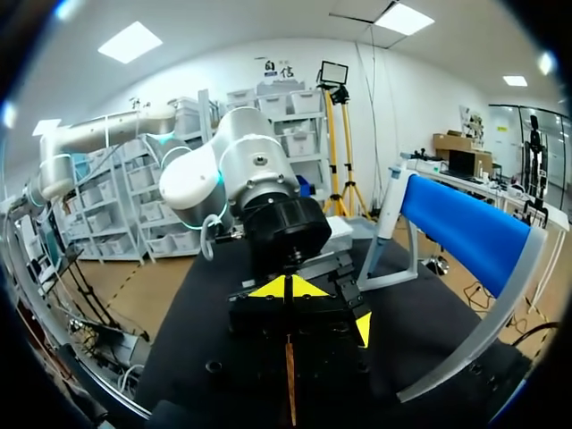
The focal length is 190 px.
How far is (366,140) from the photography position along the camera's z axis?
7.502ft

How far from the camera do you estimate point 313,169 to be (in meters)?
2.352

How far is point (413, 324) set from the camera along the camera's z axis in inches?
9.87

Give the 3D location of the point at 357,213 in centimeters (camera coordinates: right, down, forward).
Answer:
(95.1, 6.5, 250.0)

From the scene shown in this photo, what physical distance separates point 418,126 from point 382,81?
918 mm

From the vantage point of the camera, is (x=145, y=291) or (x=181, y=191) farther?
(x=145, y=291)

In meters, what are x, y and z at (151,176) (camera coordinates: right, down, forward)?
(-1.592, -0.368, 1.733)

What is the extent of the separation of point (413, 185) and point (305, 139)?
158.1cm

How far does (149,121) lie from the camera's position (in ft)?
1.291

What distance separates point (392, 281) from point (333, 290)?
144mm

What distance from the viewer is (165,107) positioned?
42.2cm

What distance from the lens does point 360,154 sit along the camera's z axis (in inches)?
91.95

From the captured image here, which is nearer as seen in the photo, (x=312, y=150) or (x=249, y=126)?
(x=249, y=126)

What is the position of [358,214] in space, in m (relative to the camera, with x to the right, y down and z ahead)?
(0.966, 0.078, 2.501)

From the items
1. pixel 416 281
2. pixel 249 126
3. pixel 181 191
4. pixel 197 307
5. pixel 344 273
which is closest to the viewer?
pixel 344 273

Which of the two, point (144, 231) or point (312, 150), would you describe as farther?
point (144, 231)

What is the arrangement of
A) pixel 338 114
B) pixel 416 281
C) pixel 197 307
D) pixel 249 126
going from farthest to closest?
1. pixel 338 114
2. pixel 197 307
3. pixel 416 281
4. pixel 249 126

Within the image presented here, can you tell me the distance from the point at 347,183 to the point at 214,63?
2.295 metres

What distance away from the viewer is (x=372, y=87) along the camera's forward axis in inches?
80.85

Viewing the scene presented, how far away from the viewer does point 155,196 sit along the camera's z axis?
215.0 centimetres

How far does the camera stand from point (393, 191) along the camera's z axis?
263mm

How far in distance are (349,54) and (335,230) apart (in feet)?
8.719

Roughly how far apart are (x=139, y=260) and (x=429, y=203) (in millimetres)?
2884
